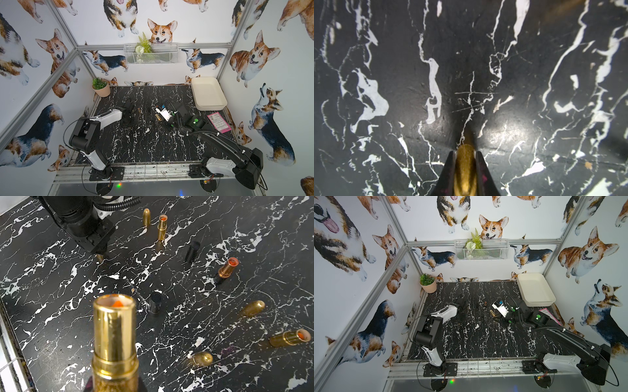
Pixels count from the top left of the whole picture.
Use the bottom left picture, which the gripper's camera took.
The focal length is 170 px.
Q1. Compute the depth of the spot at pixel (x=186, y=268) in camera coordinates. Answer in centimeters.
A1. 38.9 cm

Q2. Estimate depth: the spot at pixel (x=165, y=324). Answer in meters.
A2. 0.345 m

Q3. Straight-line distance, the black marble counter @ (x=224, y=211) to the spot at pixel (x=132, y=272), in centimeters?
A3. 26.0 cm

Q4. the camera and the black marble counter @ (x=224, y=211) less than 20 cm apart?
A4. nope

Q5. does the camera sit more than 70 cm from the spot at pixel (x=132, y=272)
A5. nope

